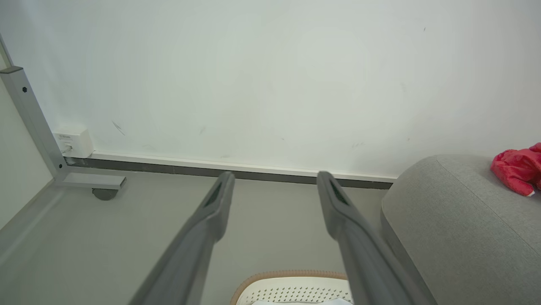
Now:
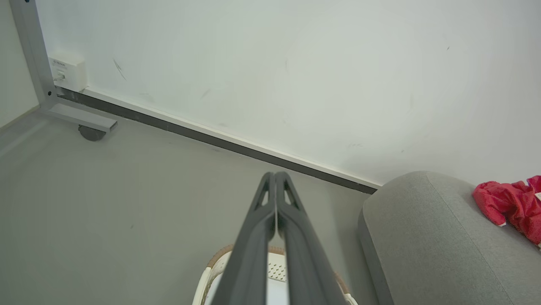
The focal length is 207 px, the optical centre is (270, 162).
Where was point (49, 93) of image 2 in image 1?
[60, 166]
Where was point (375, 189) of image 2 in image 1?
[391, 184]
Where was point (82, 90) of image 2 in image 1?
[90, 155]
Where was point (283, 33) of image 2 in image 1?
[260, 59]
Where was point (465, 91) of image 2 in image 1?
[454, 65]
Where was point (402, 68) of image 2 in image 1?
[383, 61]
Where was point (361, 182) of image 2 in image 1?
[375, 180]
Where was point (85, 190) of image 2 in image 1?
[107, 250]
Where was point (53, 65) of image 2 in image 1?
[60, 139]
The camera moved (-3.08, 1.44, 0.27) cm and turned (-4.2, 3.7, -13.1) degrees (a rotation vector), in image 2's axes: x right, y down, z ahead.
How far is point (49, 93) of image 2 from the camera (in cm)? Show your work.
Match in image 1: (60, 166)
Lens distortion: too large to triangulate
Depth by eye ~ 51.3 cm
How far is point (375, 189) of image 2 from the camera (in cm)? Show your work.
Match in image 1: (391, 184)
Lens distortion: small
Corrected for the turn = (391, 184) rotated by (4.2, -3.7, 13.1) degrees = (367, 193)
Shift in x = 367 - 375 = -8 px, too small to triangulate
Depth by eye ~ 93.9 cm
